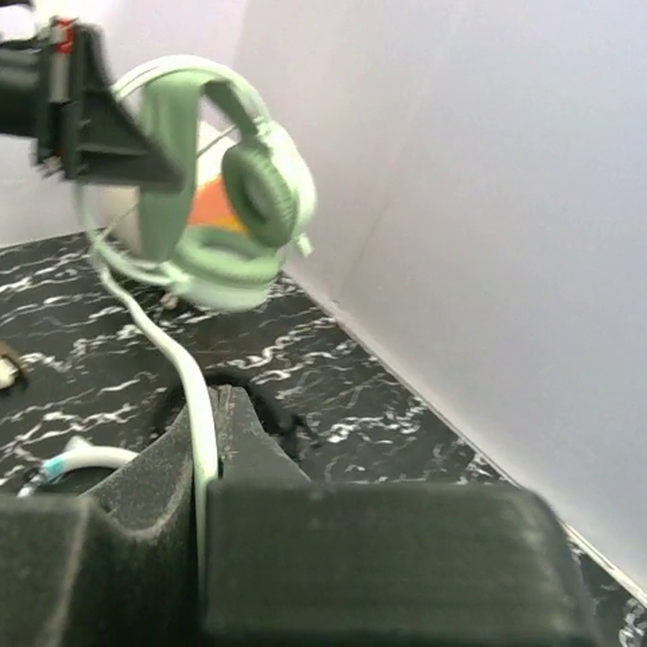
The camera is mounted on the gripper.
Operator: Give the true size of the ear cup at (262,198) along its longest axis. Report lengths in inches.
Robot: 3.6 in
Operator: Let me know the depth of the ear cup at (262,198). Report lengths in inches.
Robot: 19.8 in
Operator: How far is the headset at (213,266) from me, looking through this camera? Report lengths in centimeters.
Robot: 50.2 cm
